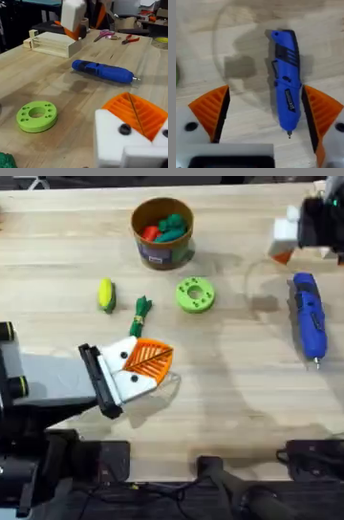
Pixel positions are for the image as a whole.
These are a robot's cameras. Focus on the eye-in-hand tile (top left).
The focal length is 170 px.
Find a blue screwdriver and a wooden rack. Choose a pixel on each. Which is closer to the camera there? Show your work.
Blue screwdriver: pixel (102, 72), depth ≈ 52.4 cm
Wooden rack: pixel (53, 44), depth ≈ 69.8 cm
Depths: 52.4 < 69.8
Closer to the camera: blue screwdriver
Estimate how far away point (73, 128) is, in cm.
37.1
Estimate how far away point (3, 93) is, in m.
0.474
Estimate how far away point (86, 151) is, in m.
0.325
